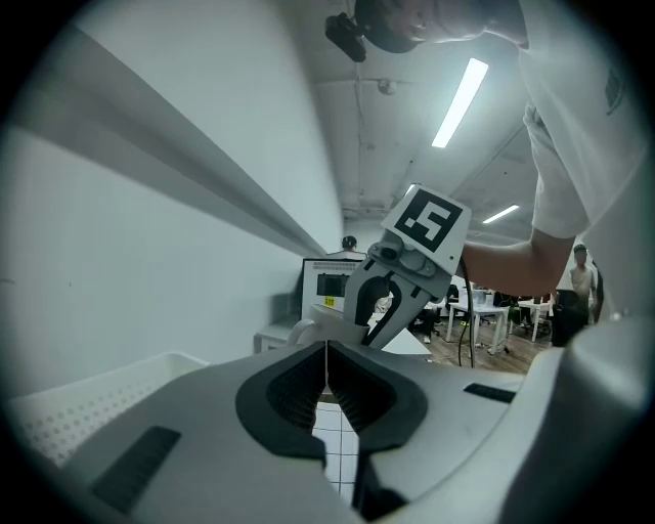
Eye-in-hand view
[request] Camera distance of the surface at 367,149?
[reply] roughly 7.3 ft
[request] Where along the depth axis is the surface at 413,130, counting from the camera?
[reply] roughly 5.5 ft
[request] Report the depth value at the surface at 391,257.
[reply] roughly 0.6 ft
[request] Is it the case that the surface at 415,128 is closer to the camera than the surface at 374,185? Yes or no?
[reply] yes
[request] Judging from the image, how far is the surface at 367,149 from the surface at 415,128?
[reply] roughly 2.7 ft
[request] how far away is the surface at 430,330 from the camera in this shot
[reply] roughly 8.1 ft
